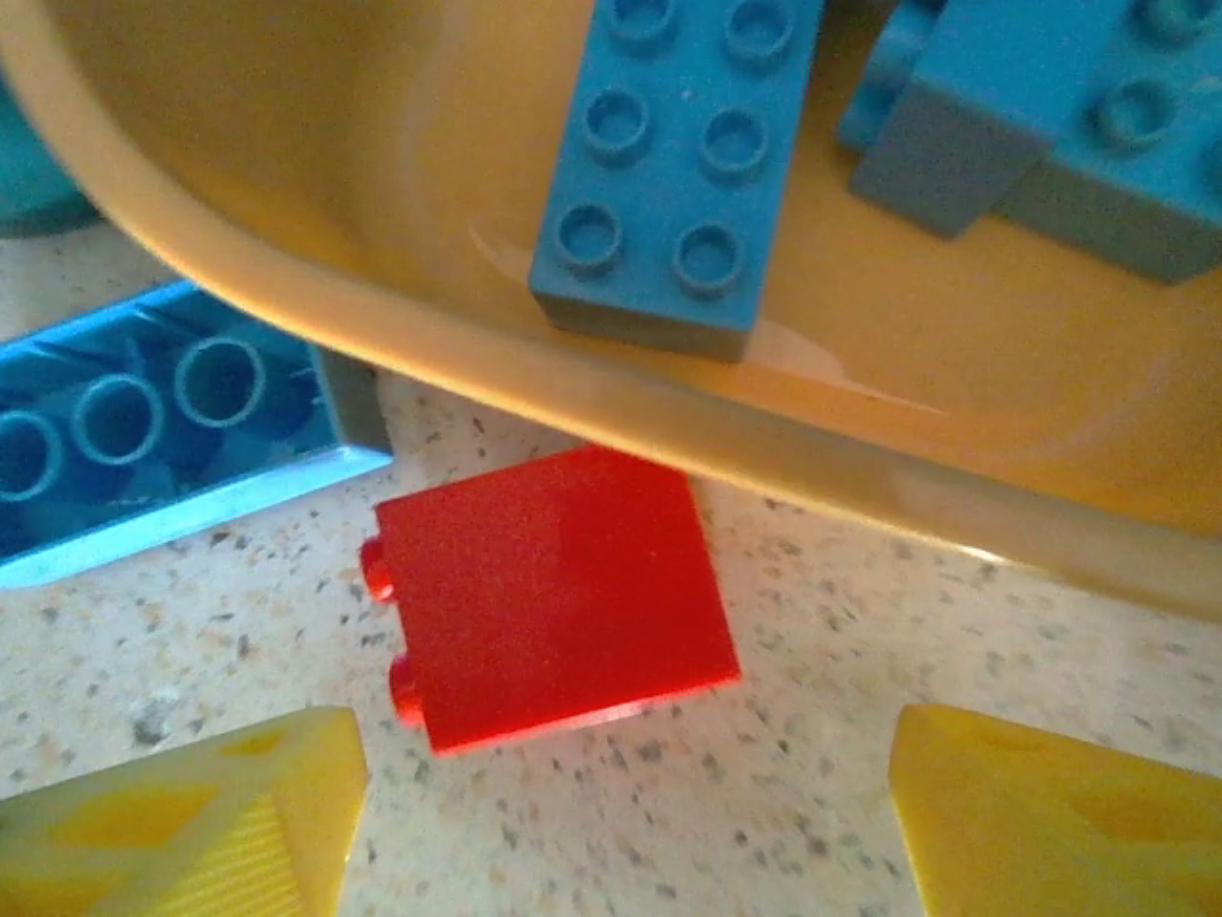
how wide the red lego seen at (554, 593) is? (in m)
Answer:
0.038 m
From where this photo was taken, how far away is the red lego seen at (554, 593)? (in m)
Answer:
0.089 m
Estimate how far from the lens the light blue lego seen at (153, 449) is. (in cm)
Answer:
10.4 cm
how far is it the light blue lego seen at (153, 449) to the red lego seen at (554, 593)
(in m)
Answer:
0.062 m
